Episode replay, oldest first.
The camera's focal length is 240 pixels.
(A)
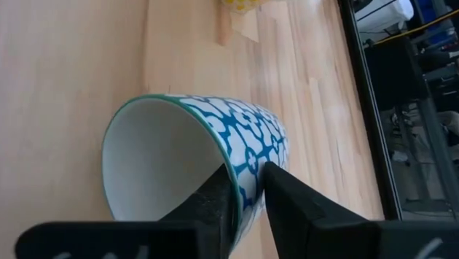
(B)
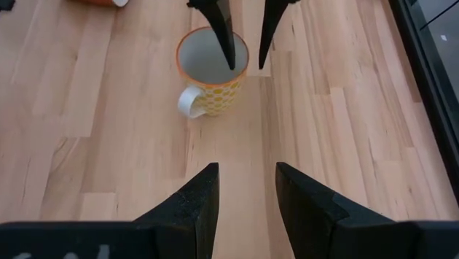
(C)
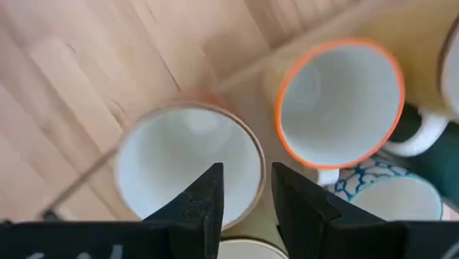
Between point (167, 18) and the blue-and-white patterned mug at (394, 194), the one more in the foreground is the blue-and-white patterned mug at (394, 194).
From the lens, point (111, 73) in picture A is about 17.1 centimeters away.
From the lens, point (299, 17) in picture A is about 36.6 centimeters away.
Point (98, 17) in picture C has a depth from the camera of 26.0 centimeters.
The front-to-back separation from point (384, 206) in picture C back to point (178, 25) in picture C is 8.4 centimeters.
